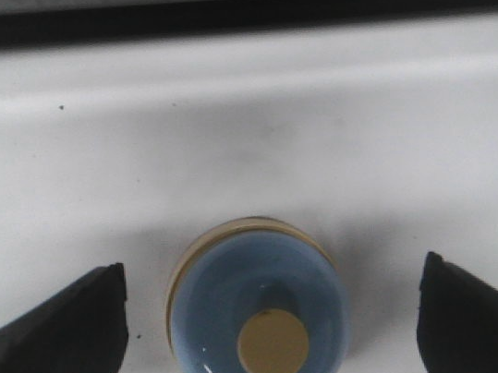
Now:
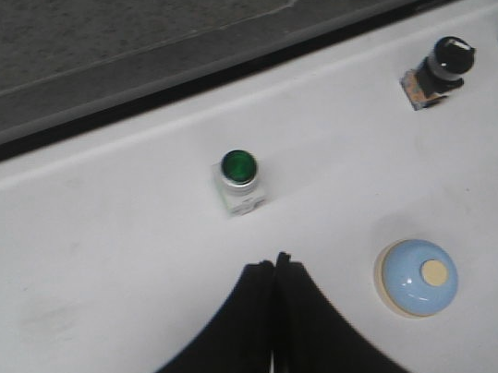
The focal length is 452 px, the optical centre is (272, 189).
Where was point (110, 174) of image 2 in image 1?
[355, 131]
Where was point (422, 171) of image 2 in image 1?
out of view
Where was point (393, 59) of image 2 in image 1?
out of view
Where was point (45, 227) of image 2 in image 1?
[214, 209]
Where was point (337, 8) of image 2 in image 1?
out of view
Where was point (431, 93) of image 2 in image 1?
out of view
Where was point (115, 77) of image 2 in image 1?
out of view
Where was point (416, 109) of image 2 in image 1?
out of view
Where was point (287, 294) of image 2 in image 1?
on the gripper
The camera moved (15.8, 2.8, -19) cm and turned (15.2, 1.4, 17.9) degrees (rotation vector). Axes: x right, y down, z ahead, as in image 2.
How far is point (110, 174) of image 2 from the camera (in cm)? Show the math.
Match in image 1: (355, 131)
Lens distortion: small
Corrected for the turn = (355, 131) rotated by (-15.2, -1.4, -17.9) degrees = (340, 229)
Disparity in x = 340 - 110 = 230 px
Pixels from centre = 340 - 272 = 68 px
Depth = (focal length × move right - pixels from centre × move ahead) / disparity = (452 × 15.8 - 68 × (-19)) / 230 = (7141.6 - (-1292)) / 230 = 8433.6 / 230 = 36.7 cm
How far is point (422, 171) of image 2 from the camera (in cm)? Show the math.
Match in image 1: out of view, so can't triangulate
Estimated depth ≈ 40.3 cm
